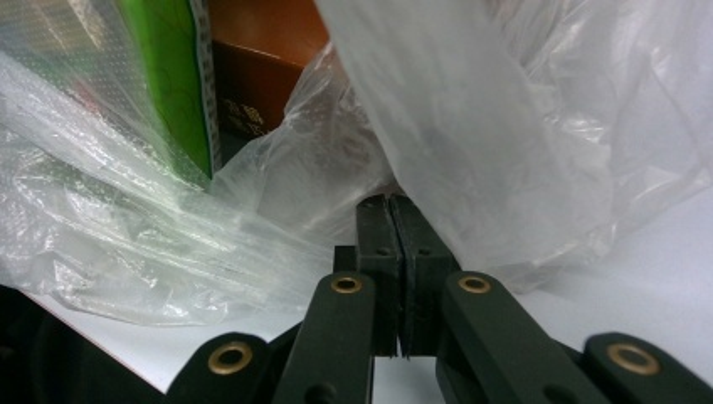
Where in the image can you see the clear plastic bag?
(470, 133)

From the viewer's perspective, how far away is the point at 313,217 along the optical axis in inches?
5.49

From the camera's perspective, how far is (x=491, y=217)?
0.129 m

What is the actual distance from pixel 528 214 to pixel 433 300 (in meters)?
0.072

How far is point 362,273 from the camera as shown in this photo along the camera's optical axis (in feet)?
0.261

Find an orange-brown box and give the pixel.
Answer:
(269, 58)

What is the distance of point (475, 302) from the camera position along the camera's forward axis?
66 millimetres

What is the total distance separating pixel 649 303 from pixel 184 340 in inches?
7.43

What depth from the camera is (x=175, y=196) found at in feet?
0.454

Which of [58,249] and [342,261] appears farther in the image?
[58,249]

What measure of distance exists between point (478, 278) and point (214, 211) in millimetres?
105

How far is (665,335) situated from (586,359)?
117 mm

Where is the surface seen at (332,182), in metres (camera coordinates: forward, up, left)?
(0.133, 0.007, 0.009)

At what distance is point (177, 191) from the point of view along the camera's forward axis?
0.138 meters

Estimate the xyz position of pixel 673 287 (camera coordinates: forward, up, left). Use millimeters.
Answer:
(146, -34, -128)

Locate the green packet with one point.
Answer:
(169, 76)

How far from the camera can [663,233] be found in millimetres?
156

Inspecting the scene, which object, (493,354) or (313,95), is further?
(313,95)

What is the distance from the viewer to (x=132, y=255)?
14.5 cm

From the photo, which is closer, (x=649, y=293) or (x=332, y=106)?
(x=332, y=106)
